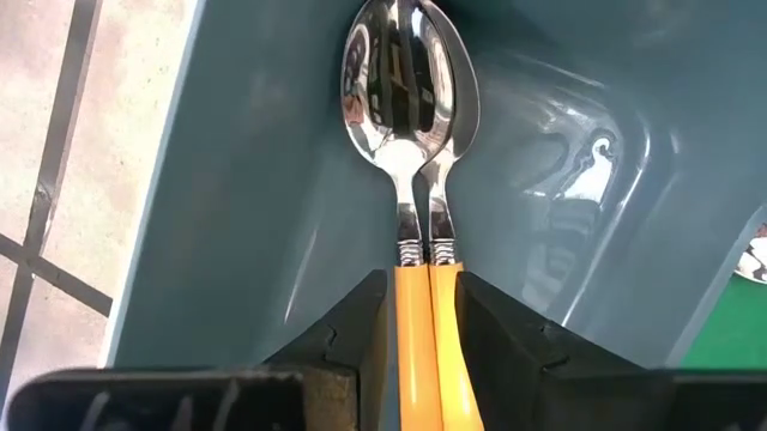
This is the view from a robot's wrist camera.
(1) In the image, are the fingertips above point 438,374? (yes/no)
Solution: Yes
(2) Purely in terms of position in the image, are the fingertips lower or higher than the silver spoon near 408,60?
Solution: Lower
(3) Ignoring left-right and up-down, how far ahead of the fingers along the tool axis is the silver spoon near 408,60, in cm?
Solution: 4.0 cm
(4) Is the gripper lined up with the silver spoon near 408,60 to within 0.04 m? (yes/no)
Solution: No
